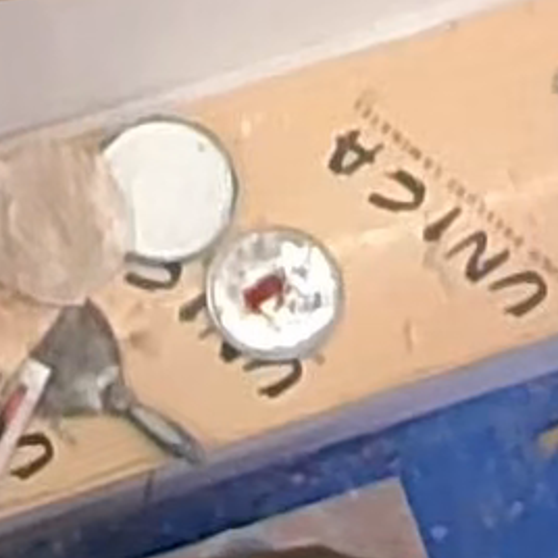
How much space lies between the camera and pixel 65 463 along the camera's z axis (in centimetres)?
164.2

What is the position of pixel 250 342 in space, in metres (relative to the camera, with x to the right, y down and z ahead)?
(-0.033, 0.074, 1.702)

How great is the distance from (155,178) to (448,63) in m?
0.369

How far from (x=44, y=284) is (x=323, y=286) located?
0.327 m

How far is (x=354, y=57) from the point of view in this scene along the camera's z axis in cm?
176.3

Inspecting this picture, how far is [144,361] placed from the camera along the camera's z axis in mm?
1683

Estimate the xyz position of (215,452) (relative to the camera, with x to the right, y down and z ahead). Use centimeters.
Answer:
(-7.3, 20.0, 167.1)

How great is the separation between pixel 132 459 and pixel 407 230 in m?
0.426

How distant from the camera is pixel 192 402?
5.492 ft

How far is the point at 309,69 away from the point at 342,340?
0.324m

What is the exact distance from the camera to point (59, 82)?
5.485ft

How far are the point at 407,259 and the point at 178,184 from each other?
28.4cm

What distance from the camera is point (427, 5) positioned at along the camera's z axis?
68.61 inches

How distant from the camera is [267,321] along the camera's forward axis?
5.610ft

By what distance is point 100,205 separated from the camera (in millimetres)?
1706

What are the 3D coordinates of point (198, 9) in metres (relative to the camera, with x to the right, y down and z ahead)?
(-0.094, -0.311, 1.711)

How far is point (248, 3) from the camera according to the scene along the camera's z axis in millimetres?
1720

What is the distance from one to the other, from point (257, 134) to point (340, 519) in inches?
21.00
